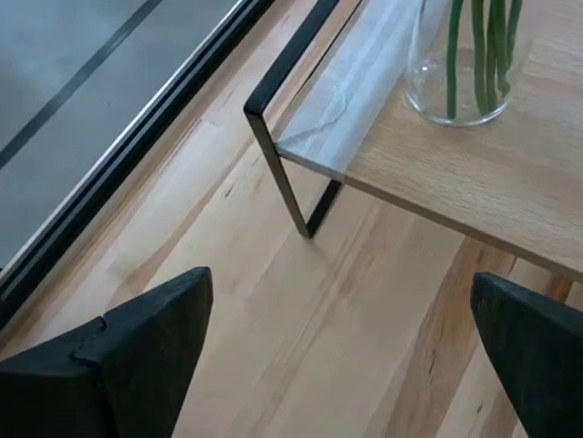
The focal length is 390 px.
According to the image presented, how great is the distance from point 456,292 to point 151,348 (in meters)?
0.289

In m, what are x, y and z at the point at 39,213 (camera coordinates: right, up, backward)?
(-0.906, 0.019, -1.456)

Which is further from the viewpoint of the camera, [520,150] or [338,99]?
[338,99]

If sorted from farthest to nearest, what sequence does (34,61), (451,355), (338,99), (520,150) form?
1. (34,61)
2. (451,355)
3. (338,99)
4. (520,150)

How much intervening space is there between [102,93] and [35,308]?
150.8 cm

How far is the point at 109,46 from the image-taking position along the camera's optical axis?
5.763ft

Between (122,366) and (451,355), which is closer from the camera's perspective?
(122,366)

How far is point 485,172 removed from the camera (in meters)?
0.194

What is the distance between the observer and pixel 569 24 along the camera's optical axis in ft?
0.724

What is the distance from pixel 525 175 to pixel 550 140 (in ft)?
0.084

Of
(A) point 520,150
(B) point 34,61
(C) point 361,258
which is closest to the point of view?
(A) point 520,150

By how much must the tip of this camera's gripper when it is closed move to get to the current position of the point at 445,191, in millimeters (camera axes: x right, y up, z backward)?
(61, 34, -85)

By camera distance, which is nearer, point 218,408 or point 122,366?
point 122,366

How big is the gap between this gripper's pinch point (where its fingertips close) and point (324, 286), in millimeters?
230

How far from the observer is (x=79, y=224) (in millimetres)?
395

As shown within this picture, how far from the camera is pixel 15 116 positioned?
1.681 metres

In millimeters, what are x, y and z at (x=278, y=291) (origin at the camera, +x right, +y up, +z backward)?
(-11, -62, -341)

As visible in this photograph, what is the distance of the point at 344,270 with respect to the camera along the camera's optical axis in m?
0.337

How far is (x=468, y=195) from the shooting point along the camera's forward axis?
191 mm

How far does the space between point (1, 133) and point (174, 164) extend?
165.9 centimetres

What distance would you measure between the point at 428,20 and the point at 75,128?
1.672 metres

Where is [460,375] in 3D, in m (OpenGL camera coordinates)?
(0.128, -0.118, -0.288)

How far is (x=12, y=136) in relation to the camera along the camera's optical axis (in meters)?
1.639

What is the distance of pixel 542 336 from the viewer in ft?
0.247

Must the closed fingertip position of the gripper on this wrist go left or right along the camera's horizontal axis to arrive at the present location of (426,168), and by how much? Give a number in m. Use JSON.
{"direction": "right", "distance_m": 0.054}

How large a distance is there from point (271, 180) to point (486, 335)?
30.5cm

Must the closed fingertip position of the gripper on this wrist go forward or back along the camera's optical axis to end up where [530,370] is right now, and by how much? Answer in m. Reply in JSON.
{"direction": "back", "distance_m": 0.029}
